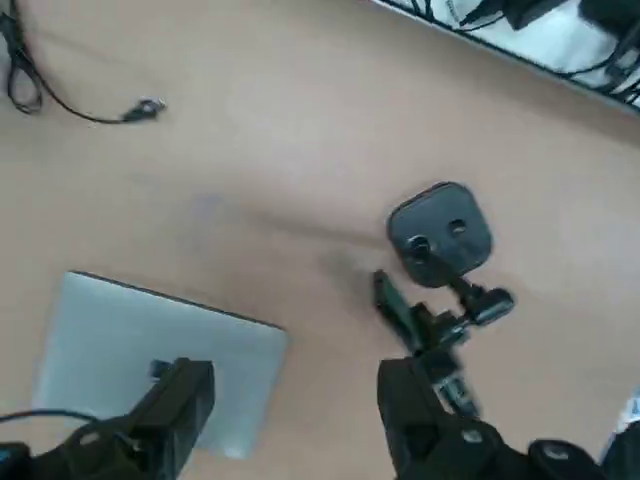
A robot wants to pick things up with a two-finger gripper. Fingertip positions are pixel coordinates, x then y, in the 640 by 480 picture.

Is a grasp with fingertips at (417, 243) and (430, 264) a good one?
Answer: Yes

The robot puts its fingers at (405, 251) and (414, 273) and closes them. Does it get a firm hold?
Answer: No

